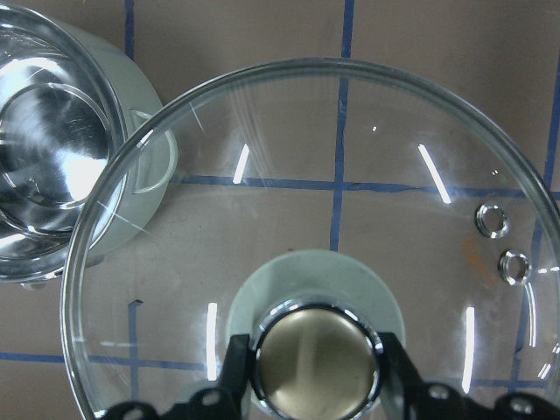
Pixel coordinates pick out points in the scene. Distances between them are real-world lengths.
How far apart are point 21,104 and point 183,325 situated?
30.3cm

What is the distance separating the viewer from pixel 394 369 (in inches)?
5.06

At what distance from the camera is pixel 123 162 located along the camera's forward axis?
0.195m

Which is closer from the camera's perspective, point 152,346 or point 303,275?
point 303,275

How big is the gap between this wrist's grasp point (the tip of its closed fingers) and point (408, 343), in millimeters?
377

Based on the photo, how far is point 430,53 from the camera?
443mm

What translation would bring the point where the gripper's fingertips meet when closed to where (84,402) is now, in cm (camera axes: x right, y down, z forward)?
(-10.7, 3.6, 3.6)

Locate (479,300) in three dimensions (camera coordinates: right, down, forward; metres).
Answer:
(0.235, 0.108, 0.483)

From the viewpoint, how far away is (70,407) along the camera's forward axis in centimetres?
53.1

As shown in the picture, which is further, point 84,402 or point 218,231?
point 218,231

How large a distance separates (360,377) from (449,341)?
0.415 meters

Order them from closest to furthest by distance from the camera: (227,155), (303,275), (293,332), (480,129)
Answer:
(293,332) < (303,275) < (480,129) < (227,155)

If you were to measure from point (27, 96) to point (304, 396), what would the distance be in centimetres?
44.0

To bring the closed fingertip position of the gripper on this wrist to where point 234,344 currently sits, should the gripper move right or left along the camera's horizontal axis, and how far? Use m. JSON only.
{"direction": "left", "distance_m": 0.029}

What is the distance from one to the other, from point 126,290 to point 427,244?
35.8 cm

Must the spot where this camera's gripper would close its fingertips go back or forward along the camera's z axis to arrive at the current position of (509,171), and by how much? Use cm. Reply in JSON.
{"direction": "forward", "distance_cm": 3.1}

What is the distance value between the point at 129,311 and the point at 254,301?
38.2 centimetres

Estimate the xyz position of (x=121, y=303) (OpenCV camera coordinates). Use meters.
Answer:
(-0.190, 0.110, 0.480)

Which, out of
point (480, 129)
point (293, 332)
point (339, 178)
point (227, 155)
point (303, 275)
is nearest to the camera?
point (293, 332)

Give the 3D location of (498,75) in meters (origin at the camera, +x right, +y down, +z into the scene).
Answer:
(0.237, -0.147, 0.444)

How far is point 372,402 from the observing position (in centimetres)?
13.3

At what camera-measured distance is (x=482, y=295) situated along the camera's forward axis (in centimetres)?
48.2

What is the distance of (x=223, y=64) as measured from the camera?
453mm

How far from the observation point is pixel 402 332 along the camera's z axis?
0.158 meters

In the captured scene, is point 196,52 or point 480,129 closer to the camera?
point 480,129

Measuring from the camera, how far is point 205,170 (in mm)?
439

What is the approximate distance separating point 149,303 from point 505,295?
0.422 meters
